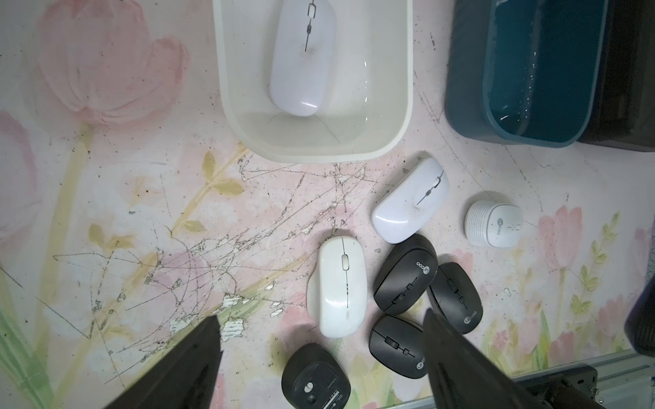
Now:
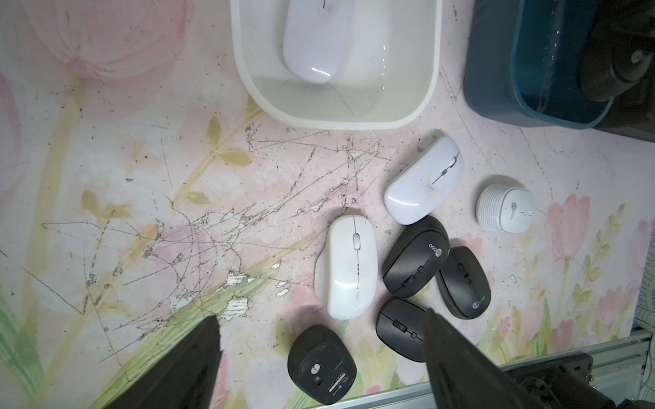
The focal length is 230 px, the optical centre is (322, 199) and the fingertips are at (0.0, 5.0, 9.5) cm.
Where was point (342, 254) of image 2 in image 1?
[332, 274]
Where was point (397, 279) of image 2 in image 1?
[388, 297]
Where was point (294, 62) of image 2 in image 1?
[281, 98]
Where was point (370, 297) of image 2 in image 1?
[361, 314]
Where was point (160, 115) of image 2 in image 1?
[160, 153]
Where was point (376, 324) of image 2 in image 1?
[369, 341]
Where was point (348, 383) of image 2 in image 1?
[342, 401]
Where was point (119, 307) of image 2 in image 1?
[123, 331]
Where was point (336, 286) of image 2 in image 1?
[328, 305]
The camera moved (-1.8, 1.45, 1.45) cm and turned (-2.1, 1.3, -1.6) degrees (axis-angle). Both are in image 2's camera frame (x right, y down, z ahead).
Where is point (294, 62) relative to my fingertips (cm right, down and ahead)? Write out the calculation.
Match in image 1: (281, 98)
Lens distortion: small
With the camera's turn undone = (281, 98) rotated by (2.1, -1.3, 1.6) degrees = (278, 86)
Parallax in y = 86 - 62 = 24 px
Pixels from centre = 86 - 199 = -113 px
Depth = (focal length · move down - pixels from centre · move ahead) / parallax = (230 · 1.45 - (-113) · 1.45) / 24 = (333.5 - (-163.85)) / 24 = 497.35 / 24 = 20.7 cm
Right of the camera ≈ -2.5 cm
Down from the camera ≈ -11.5 cm
Offset = (right, down, depth) - fingertips = (-2.5, -11.5, 20.7) - (0.0, 5.0, 9.5) = (-2.5, -16.5, 11.2) cm
Between the fingers? no
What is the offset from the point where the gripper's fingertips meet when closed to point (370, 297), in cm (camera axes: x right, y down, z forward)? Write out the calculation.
Match in image 1: (361, 314)
Lens distortion: small
With the camera's turn undone = (361, 314) rotated by (2.1, -1.3, 1.6) degrees = (352, 304)
Parallax in x = 352 - 370 = -18 px
Pixels from centre = 352 - 322 = 30 px
Depth = (focal length · move right - pixels from centre · move ahead) / parallax = (230 · (-1.8) - 30 · 1.45) / (-18) = (-414 - 43.5) / (-18) = -457.5 / (-18) = 25.4 cm
Right of the camera ≈ 5.3 cm
Down from the camera ≈ 10.1 cm
Offset = (right, down, depth) - fingertips = (5.3, 10.1, 25.4) - (0.0, 5.0, 9.5) = (5.3, 5.1, 15.9) cm
Between the fingers? no
